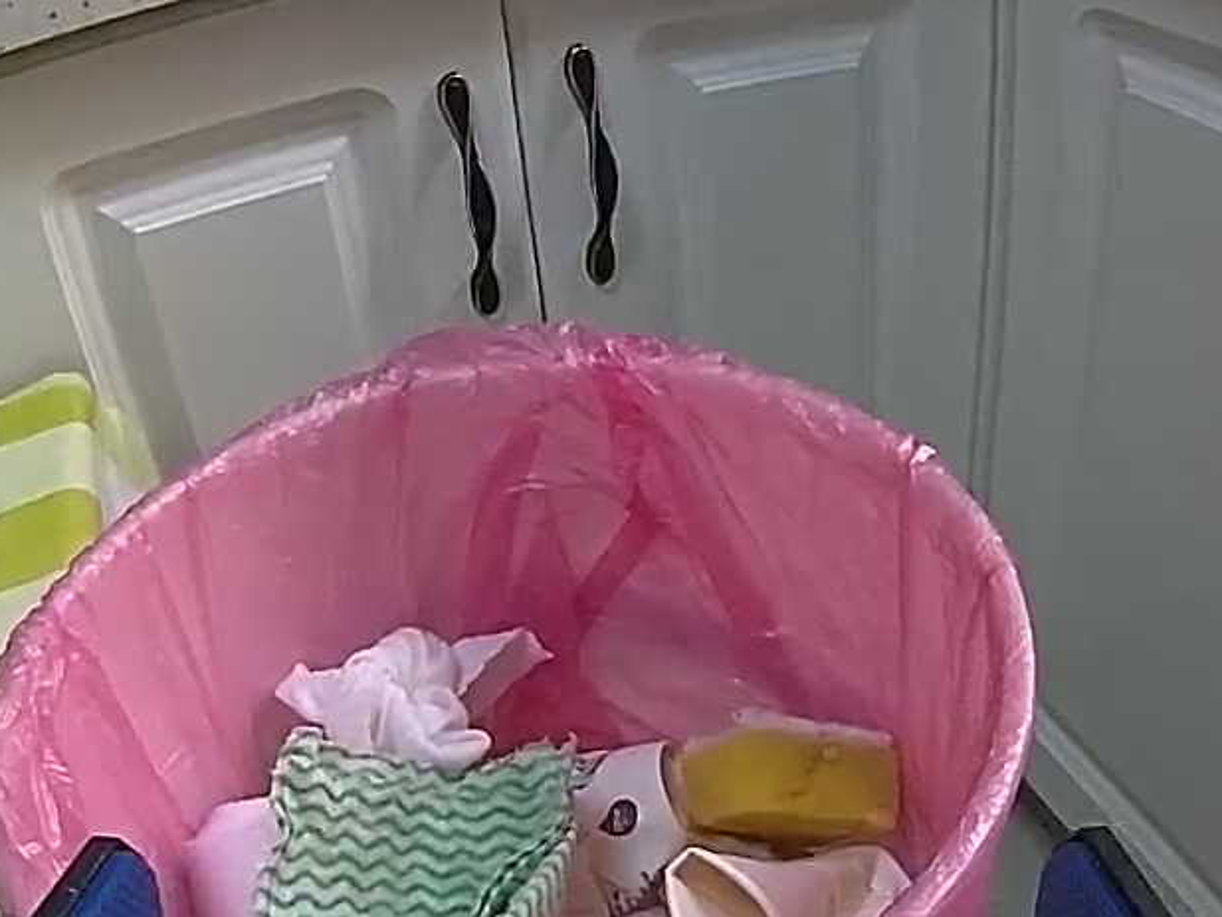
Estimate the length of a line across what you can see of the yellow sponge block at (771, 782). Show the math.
Real size: about 6.5 cm
Edge pixels: (672, 782), (898, 782)
Size in the image = 898 - 672 = 226 px
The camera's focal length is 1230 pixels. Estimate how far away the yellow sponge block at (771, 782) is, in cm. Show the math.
Distance from the camera = focal length * real size / size in the image = 1230 * 6.5 / 226 = 35.4 cm
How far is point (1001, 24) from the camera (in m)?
0.636
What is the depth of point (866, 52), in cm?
62.6
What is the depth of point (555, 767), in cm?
35.7
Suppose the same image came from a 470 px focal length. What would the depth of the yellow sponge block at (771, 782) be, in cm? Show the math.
Distance from the camera = focal length * real size / size in the image = 470 * 6.5 / 226 = 13.5 cm
